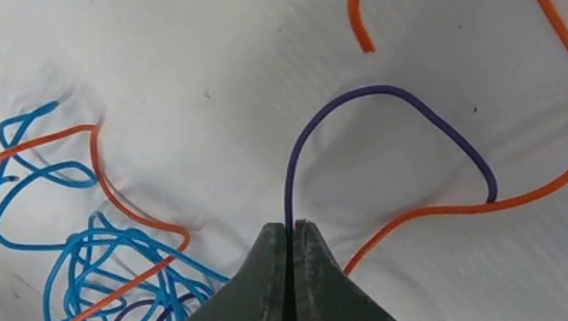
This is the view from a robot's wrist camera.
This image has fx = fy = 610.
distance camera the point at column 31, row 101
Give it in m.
~0.202 meters.
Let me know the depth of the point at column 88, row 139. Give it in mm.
~198 millimeters.
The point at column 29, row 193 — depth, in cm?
~23.3 centimeters.
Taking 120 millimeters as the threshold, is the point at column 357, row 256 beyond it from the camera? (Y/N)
Y.
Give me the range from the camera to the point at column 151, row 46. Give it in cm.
~16.3 centimeters.
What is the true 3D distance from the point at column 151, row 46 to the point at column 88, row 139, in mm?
~50 millimeters.
